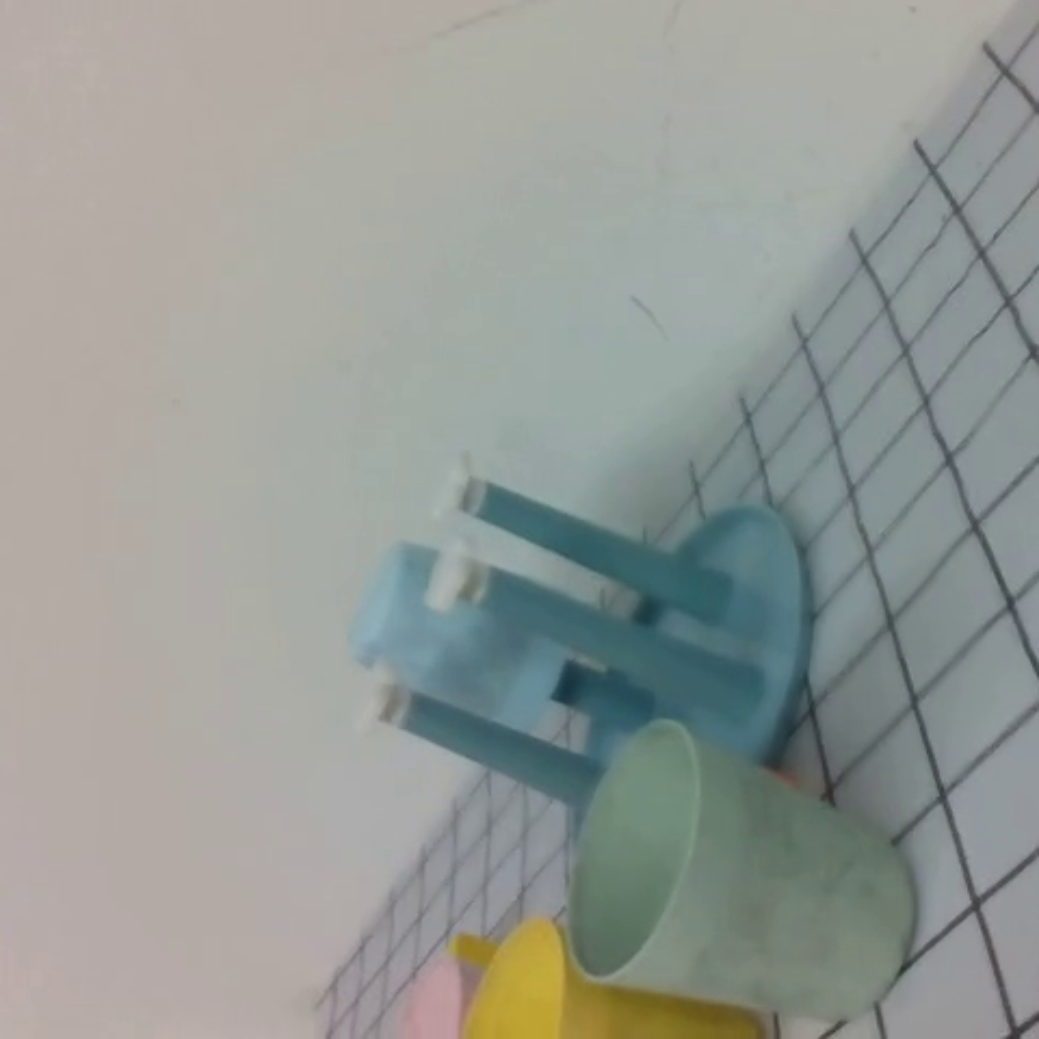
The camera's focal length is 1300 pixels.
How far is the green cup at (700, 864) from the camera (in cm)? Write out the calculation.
Real span ≈ 9.9 cm
Edge pixels: (576, 841), (916, 906)
Span in the image = √((916 − 576)² + (906 − 841)²) = 346 px
Distance = focal length × real span / span in the image = 1300 × 9.9 / 346 = 37.2 cm
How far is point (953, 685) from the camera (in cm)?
39.9
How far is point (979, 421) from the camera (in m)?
0.441
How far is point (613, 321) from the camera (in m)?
0.599
